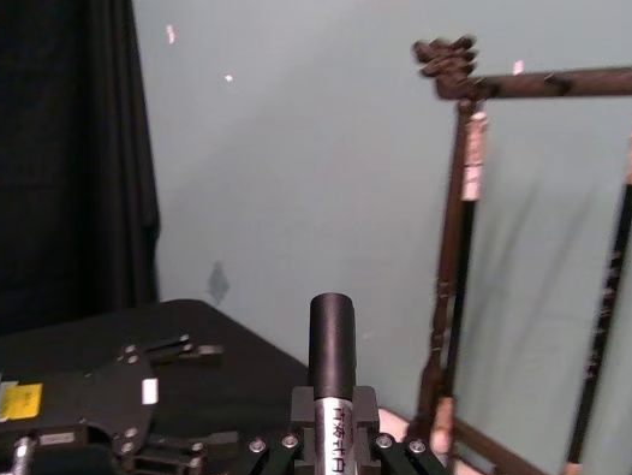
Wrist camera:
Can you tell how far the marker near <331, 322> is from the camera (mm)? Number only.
171
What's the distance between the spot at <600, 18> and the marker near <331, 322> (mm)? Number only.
313
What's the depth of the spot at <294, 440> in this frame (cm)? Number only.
14.2
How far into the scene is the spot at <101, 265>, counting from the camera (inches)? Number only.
34.6
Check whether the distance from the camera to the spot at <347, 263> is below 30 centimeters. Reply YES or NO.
NO
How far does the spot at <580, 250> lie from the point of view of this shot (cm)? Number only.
36.0
